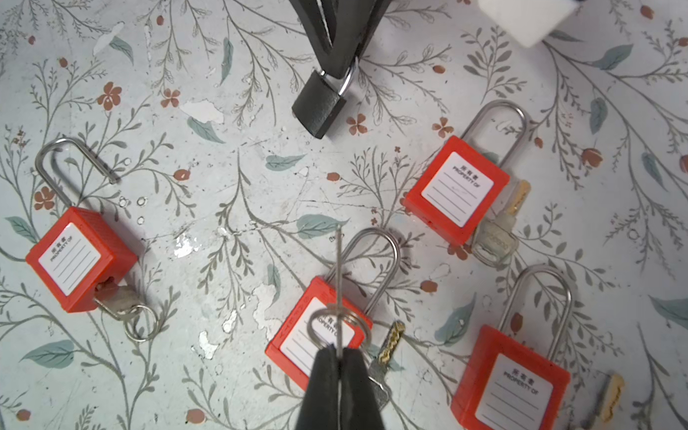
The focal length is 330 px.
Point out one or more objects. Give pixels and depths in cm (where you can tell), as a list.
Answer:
- key (339,270)
- red locks (458,188): 18.2 cm
- black lock (318,108): 20.3 cm

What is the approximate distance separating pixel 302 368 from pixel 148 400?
97mm

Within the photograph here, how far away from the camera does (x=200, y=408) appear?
7.81 inches

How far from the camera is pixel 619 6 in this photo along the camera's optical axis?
210 millimetres

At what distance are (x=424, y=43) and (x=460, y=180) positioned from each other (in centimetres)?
9.7

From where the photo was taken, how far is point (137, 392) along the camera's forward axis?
0.664 ft

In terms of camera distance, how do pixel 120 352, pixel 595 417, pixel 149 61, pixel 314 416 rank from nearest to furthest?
pixel 314 416, pixel 595 417, pixel 120 352, pixel 149 61

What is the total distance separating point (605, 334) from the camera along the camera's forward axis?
0.614ft

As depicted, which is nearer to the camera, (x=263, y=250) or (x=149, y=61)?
(x=263, y=250)

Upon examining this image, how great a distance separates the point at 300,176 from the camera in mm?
211

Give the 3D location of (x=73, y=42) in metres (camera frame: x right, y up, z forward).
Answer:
(-0.206, 0.123, 0.238)

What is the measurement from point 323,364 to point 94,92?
0.255 meters

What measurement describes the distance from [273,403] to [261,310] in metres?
0.046

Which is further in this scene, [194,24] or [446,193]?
[194,24]

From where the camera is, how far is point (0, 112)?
0.235 meters

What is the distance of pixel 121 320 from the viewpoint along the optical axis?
0.638ft

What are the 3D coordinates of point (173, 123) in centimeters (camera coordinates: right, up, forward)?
(-11.7, 6.0, 22.3)

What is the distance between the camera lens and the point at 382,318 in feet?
0.645
